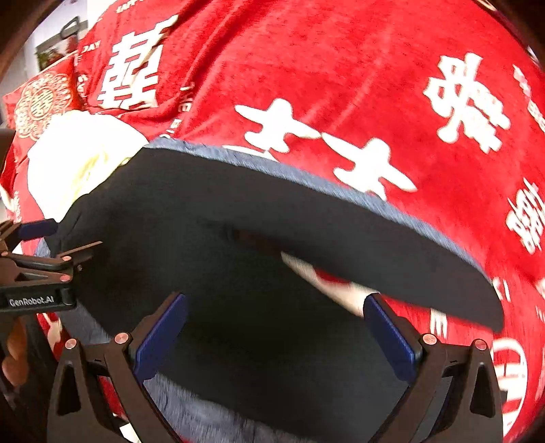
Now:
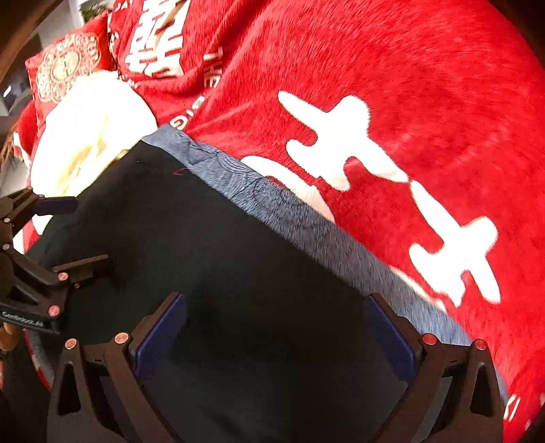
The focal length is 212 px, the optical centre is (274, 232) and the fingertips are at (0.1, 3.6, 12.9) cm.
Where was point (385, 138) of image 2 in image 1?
[301, 116]
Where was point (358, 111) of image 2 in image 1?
[285, 106]
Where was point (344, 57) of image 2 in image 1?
[272, 77]
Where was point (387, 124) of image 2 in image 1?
[300, 108]
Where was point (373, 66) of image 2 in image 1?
[288, 79]
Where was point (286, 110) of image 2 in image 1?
[242, 116]
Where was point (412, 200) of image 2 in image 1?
[326, 145]
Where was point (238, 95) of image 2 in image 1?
[207, 112]
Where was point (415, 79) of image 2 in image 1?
[311, 80]
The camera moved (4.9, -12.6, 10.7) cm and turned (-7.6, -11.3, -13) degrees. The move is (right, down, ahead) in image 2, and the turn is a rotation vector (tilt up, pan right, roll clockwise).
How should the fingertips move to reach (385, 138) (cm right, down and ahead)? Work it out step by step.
Match in image 1: (301, 116)
Lens distortion: too large to triangulate
Estimated depth ≈ 16.1 cm
Right of the camera ≈ 10.3 cm
Down from the camera ≈ -8.7 cm
From the fingertips = (right, down, depth) − fingertips = (10.3, -8.7, 16.1) − (0.1, 3.6, 12.9) = (10.2, -12.3, 3.2) cm
Would the fingertips close on that exact spot? no
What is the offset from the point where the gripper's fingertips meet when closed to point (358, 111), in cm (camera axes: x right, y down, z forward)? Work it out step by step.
Match in image 1: (285, 106)
Lens distortion: too large to triangulate
Estimated depth ≈ 16.5 cm
Right of the camera ≈ 8.0 cm
Down from the camera ≈ -11.5 cm
From the fingertips = (right, down, depth) − fingertips = (8.0, -11.5, 16.5) − (0.1, 3.6, 12.9) = (7.9, -15.1, 3.6) cm
Would the fingertips close on that exact spot? no
